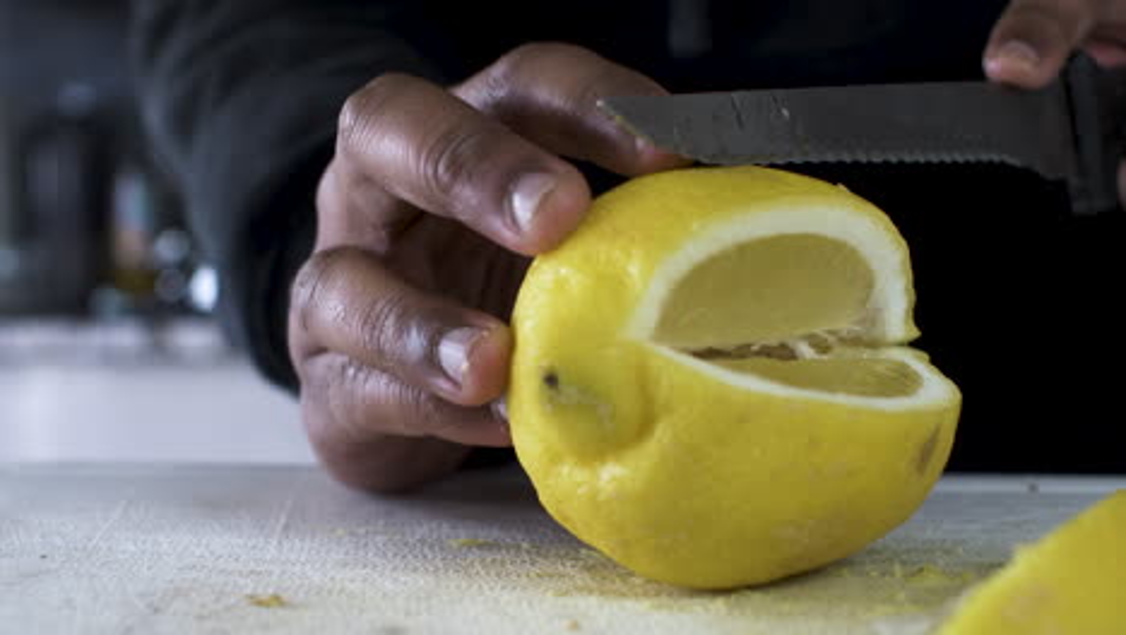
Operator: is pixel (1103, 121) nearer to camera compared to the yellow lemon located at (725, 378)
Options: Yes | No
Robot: No
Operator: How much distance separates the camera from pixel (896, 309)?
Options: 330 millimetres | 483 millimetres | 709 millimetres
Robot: 330 millimetres
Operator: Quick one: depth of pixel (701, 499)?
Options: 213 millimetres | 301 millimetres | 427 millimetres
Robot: 301 millimetres
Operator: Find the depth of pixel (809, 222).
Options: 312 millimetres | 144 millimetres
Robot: 312 millimetres
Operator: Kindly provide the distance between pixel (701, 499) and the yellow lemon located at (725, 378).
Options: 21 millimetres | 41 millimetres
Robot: 21 millimetres
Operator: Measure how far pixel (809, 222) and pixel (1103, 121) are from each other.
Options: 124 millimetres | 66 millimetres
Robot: 124 millimetres
